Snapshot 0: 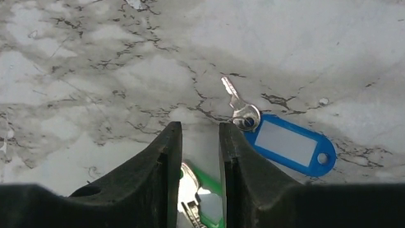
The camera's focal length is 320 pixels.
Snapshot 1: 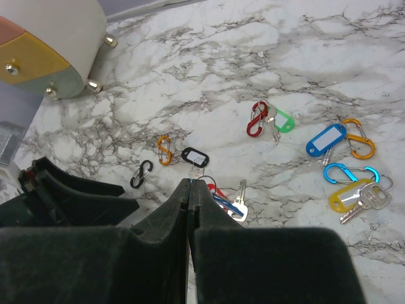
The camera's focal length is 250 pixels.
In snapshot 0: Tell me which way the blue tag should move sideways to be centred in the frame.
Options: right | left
left
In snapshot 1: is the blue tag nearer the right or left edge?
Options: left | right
right
